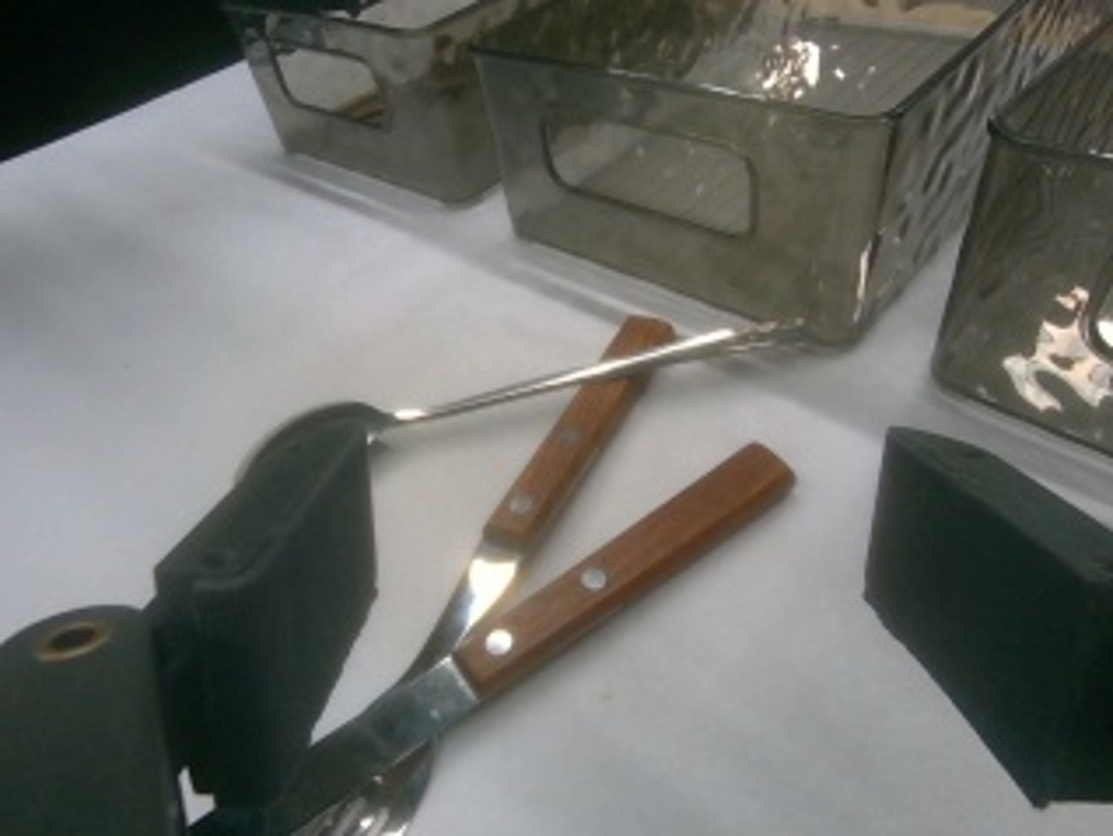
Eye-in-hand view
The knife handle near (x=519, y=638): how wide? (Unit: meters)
0.014m
